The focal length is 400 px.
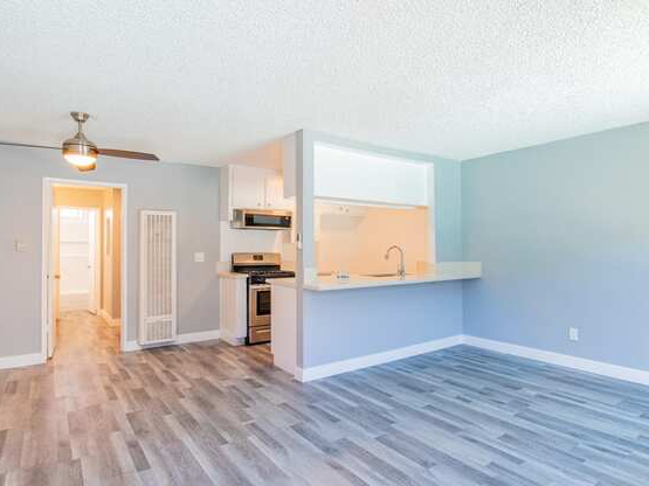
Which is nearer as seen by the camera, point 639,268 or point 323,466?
point 323,466

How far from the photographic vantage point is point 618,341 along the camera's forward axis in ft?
12.0

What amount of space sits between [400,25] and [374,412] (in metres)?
2.55

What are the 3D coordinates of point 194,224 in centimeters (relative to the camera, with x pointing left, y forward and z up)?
(171, 539, 24)

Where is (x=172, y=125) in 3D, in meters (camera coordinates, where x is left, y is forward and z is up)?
(1.35, 3.64, 1.05)

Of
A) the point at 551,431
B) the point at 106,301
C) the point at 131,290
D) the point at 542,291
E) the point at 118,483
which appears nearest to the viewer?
the point at 118,483

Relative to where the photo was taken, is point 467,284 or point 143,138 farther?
point 467,284

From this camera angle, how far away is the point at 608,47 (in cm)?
215

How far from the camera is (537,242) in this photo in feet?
14.1

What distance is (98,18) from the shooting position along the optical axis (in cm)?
194

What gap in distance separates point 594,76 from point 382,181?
2.25 m

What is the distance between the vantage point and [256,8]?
72.8 inches

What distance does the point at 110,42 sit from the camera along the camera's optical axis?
85.1 inches

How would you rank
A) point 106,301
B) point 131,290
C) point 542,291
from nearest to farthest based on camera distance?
point 542,291 → point 131,290 → point 106,301

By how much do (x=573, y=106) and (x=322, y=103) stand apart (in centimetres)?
196

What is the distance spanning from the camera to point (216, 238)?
555 cm

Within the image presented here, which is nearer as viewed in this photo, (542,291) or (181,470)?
(181,470)

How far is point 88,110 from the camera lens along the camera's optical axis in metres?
3.23

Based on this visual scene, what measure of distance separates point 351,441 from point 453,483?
70cm

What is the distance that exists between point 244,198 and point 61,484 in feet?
12.4

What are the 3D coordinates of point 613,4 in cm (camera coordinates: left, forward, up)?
(-131, 177, 108)

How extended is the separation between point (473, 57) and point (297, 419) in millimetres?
2632

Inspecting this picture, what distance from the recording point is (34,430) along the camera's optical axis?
2816mm
